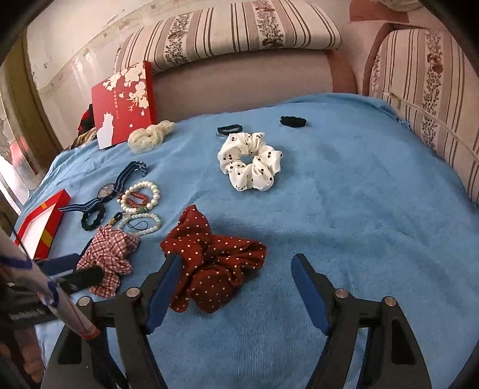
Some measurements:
[INFO] width (the cream scrunchie located at (257,174)): 77mm
[INFO] estimated depth of the cream scrunchie located at (257,174): 208mm
